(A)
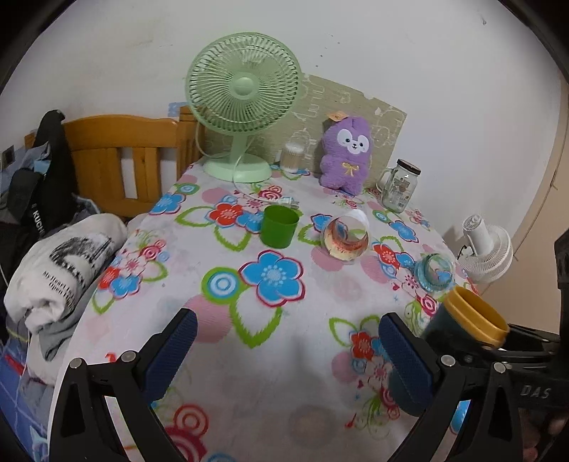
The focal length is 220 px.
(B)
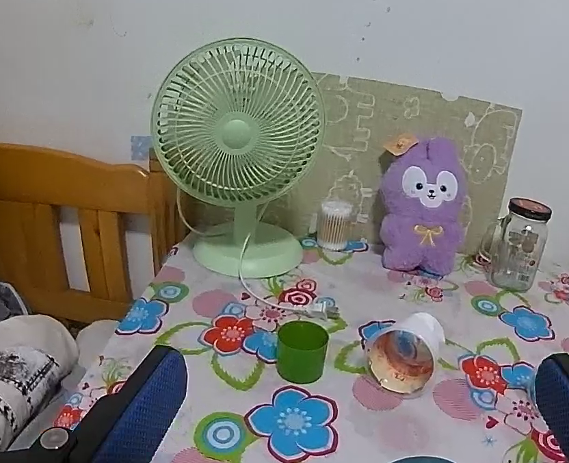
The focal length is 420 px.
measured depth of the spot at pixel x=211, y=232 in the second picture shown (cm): 69.2
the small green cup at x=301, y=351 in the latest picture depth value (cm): 39.7
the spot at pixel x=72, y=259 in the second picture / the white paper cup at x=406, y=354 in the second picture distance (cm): 70.7
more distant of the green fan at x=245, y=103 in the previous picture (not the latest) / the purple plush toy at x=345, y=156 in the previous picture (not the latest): purple plush toy
